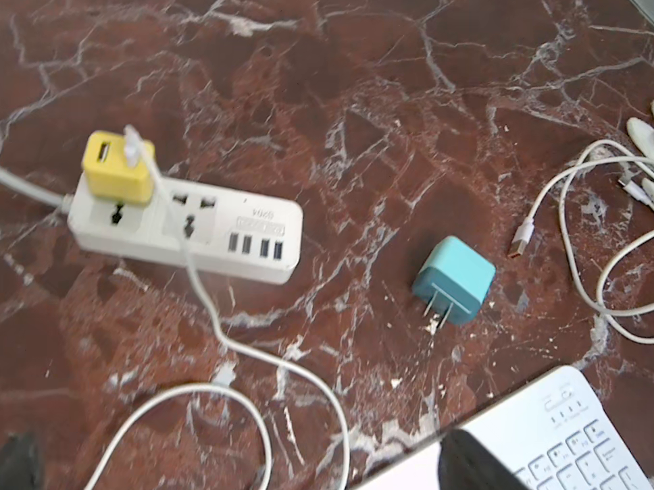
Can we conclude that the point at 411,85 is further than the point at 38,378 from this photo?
Yes

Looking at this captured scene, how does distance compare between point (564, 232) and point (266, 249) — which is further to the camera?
point (564, 232)

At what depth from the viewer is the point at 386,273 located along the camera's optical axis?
0.364 m

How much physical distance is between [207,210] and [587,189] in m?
0.336

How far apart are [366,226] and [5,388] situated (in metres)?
0.274

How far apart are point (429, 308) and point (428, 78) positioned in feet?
0.682

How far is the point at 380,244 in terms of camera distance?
371 mm

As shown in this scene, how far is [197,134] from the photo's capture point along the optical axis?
14.03 inches

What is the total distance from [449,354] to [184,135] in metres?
0.253

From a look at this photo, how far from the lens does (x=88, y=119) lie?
33.3 centimetres

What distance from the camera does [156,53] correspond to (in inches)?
14.58

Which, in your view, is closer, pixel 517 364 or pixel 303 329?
pixel 303 329

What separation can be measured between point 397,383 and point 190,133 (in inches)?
9.26

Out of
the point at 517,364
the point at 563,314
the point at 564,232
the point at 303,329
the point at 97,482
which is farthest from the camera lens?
the point at 564,232

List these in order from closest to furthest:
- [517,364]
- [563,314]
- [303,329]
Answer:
[303,329], [517,364], [563,314]

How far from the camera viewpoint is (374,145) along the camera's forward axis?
0.401 meters

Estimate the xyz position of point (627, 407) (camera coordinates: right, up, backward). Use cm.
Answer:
(20.7, -10.5, -38.3)

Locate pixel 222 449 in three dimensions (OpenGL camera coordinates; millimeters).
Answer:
(-67, -120, -291)

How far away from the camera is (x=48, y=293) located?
11.24 inches

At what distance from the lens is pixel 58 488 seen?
25.6 cm

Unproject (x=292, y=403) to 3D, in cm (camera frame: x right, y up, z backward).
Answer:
(-2.6, -9.7, -31.3)

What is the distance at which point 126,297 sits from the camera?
300 mm

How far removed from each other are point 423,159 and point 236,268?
194mm
